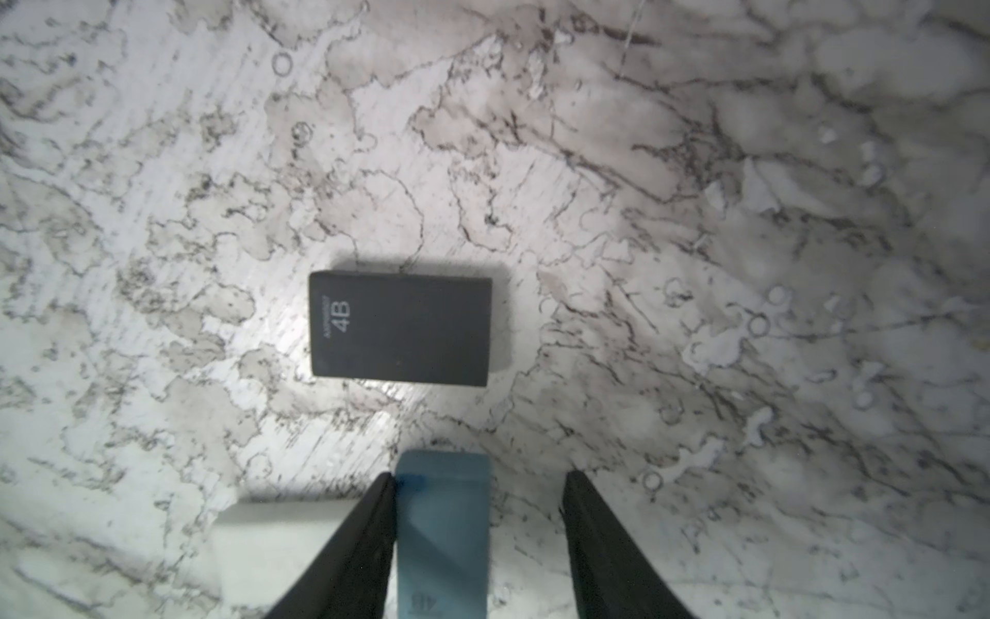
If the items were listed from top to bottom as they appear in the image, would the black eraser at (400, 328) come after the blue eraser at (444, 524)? no
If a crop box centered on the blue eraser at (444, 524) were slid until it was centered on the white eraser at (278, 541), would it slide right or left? left
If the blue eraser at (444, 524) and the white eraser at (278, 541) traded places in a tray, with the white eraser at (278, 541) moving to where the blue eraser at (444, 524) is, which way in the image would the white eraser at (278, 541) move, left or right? right
